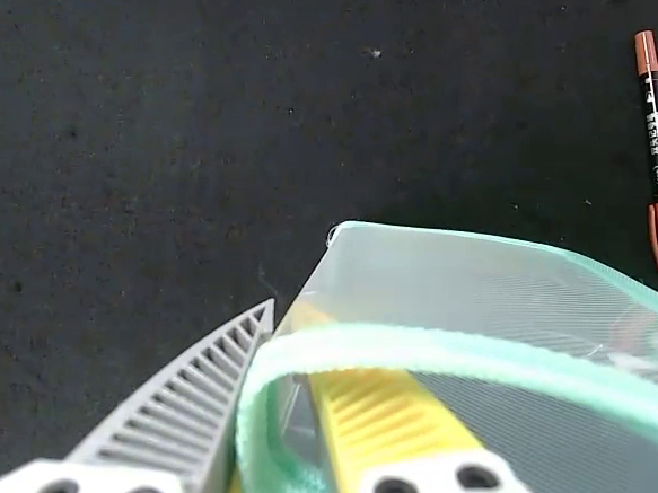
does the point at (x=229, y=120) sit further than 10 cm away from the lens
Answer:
Yes.
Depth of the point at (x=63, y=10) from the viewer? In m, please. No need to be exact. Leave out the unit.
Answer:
0.25
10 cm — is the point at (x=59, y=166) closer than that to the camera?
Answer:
No.
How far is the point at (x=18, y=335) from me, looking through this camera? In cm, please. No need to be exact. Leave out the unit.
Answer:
24
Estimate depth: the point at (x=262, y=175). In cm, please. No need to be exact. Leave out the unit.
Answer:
25
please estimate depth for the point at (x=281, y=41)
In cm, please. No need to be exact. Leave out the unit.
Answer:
25
